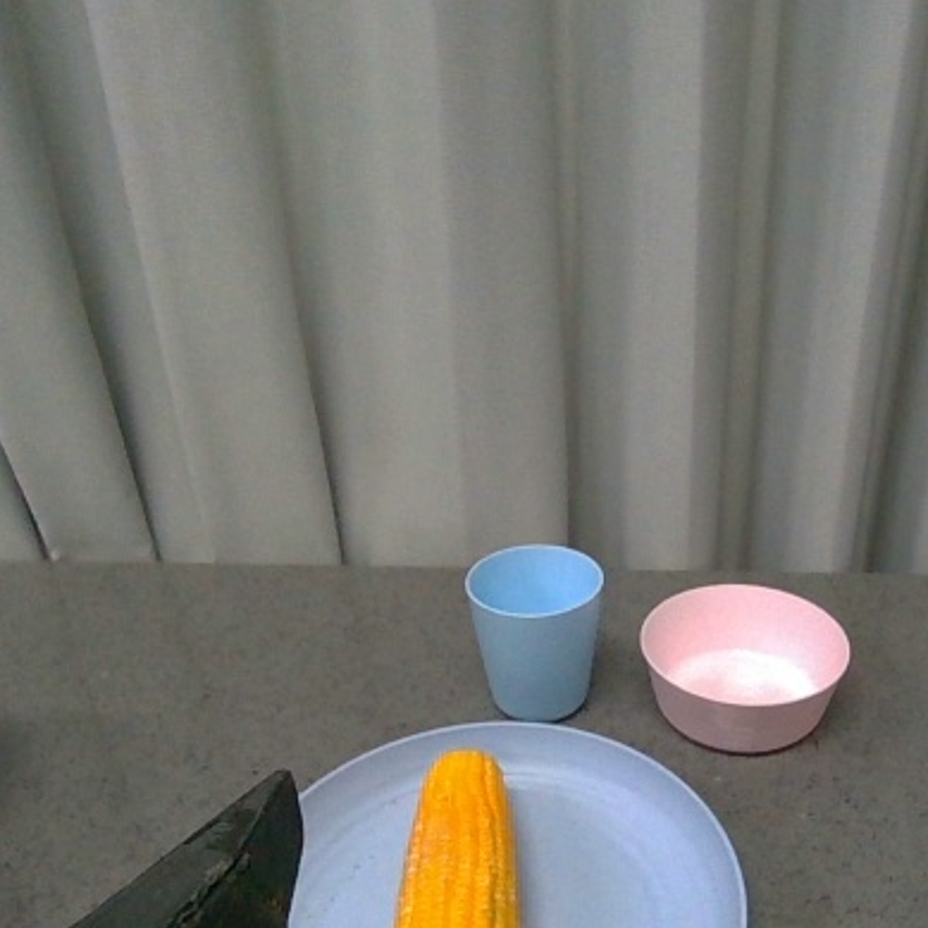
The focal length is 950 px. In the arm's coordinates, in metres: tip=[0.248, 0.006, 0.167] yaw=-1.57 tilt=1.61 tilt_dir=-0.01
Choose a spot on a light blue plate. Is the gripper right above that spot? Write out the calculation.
Light blue plate: pixel (633, 902)
Going straight down, the gripper lands: below the image
Gap right in the image ≈ 0.003 m
Gap up in the image ≈ 0.236 m
Image right, in the arm's axes = (cos(yaw), sin(yaw)) = (cos(-1.57), sin(-1.57)) = (0.001, -1.000)
Image up, in the arm's axes = (-sin(yaw), cos(yaw)) = (1.000, 0.001)
Move = gap right × image right + gap up × image up = 0.003 × (0.001, -1.000) + 0.236 × (1.000, 0.001) = (0.236, -0.003) m
Goal = tip + move = (0.248, 0.006) + (0.236, -0.003) = (0.484, 0.003) m
Length of the move = √(0.236² + (-0.003)²) = 0.236 m
Lined up (within 0.02 m)? 0.236 ≥ 0.02, so no
